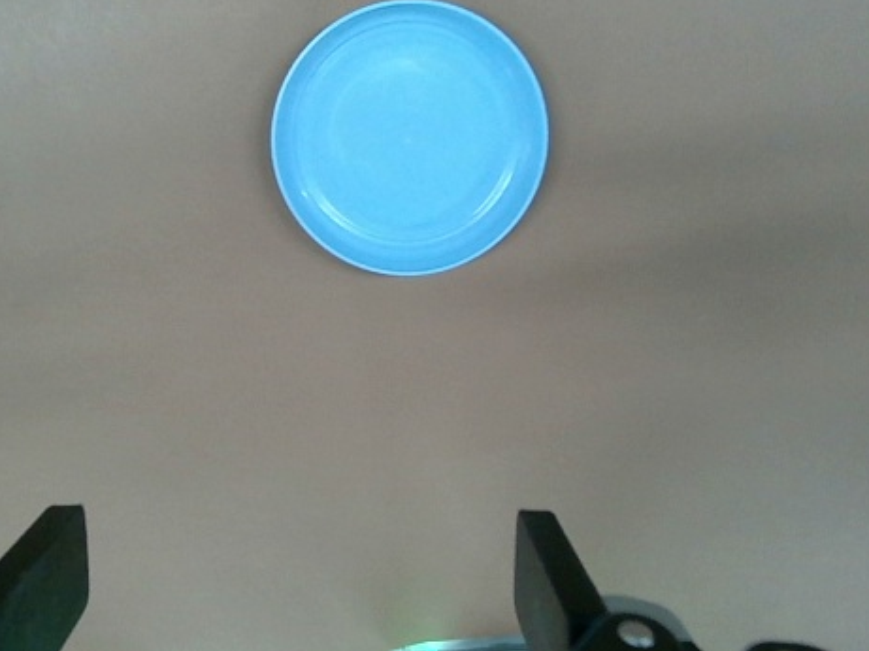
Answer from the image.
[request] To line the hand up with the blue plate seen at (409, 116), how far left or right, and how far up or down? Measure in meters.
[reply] 0.053m right and 0.120m up.
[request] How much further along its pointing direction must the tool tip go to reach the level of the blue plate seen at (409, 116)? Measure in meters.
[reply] 0.382m.
